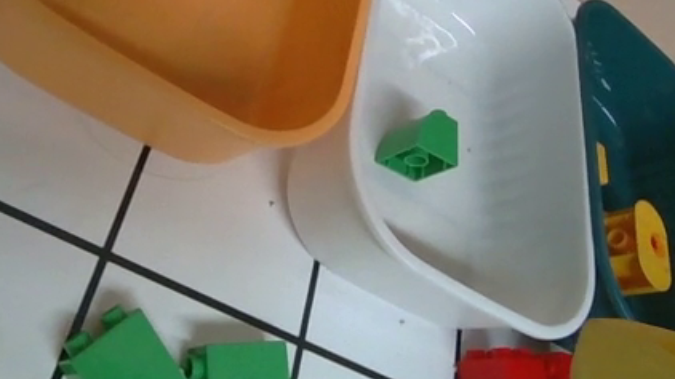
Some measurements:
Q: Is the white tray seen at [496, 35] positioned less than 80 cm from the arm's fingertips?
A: yes
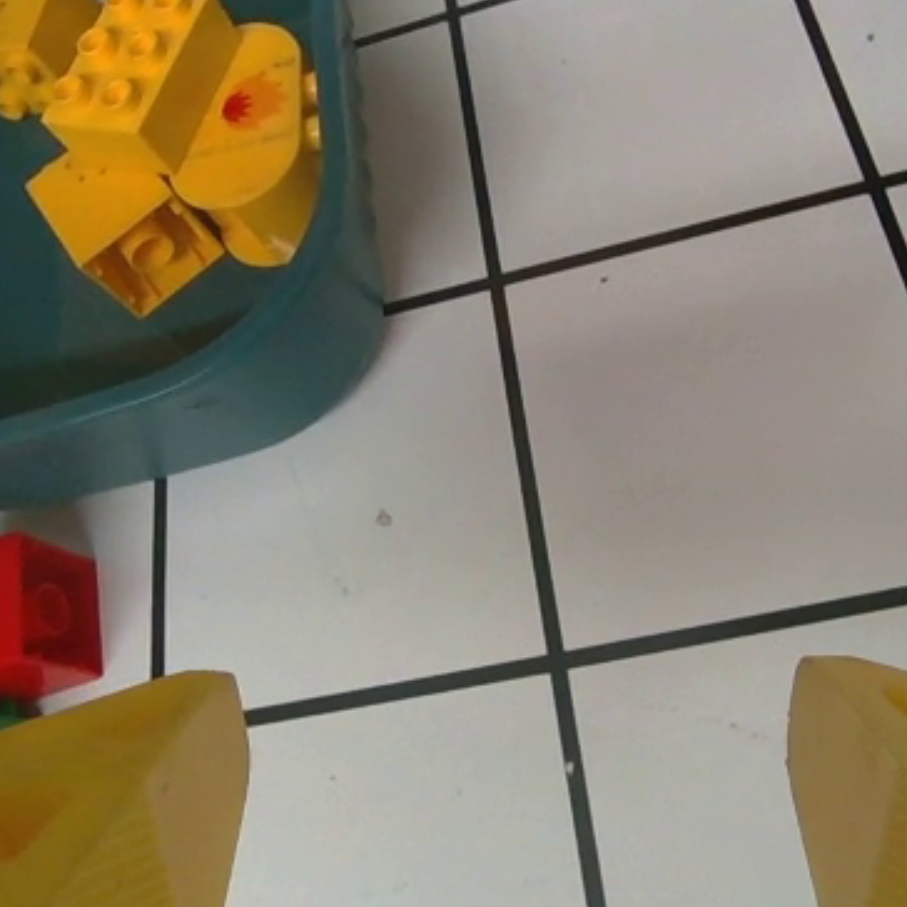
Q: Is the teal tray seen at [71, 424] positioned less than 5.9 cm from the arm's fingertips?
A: no
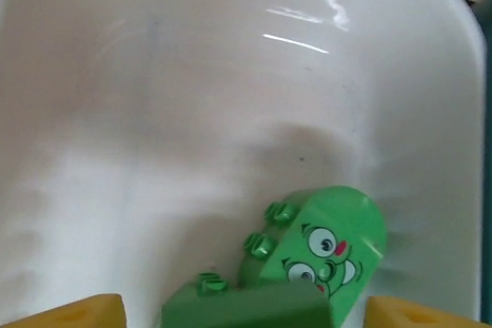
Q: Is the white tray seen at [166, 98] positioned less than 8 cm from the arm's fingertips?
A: no
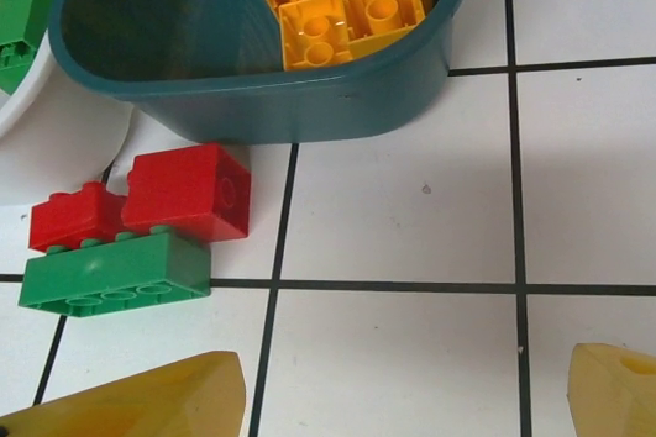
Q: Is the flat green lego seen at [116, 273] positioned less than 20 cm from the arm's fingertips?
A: yes
